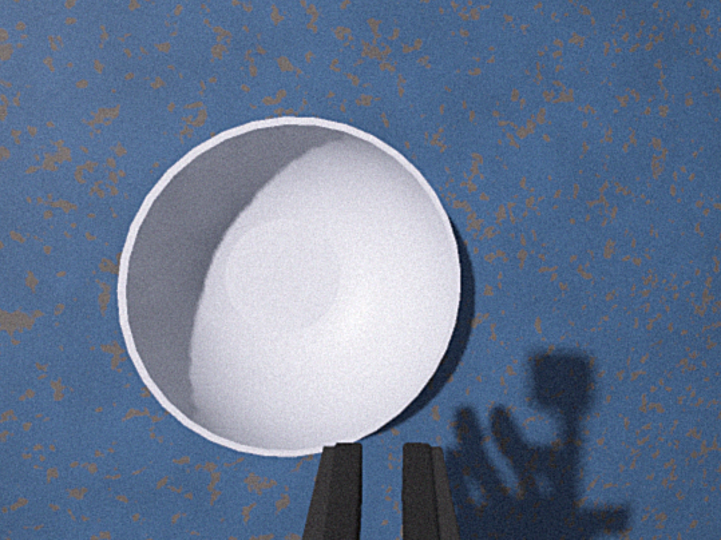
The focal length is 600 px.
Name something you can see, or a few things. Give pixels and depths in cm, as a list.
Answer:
- bowl [289,286]: 32.3 cm

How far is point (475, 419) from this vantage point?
37.4 cm

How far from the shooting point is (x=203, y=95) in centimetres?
30.2

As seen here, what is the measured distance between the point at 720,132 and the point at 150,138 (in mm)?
361

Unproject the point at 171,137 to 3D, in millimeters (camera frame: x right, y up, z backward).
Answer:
(-92, 65, -301)

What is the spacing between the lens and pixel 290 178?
307mm

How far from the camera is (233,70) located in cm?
30.5

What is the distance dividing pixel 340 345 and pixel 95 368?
12.3 cm

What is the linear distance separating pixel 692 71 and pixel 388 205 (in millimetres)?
236

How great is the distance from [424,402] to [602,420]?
137 millimetres

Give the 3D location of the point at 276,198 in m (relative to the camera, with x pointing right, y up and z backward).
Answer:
(-0.043, 0.037, -0.313)

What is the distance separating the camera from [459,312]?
360 millimetres

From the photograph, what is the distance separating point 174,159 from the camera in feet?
0.992

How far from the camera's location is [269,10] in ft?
1.003

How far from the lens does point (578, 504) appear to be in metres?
0.408
